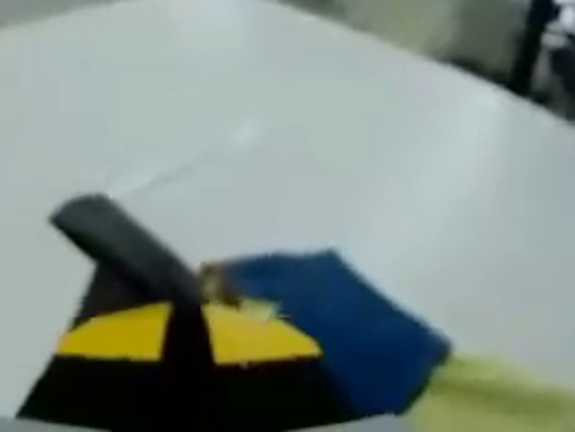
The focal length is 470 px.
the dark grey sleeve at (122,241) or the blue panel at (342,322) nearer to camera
dark grey sleeve
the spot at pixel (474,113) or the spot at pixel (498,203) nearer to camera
spot at pixel (498,203)
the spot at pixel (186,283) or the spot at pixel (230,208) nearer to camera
spot at pixel (186,283)
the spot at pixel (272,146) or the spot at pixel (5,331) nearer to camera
spot at pixel (5,331)
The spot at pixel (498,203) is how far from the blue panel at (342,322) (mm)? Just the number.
282
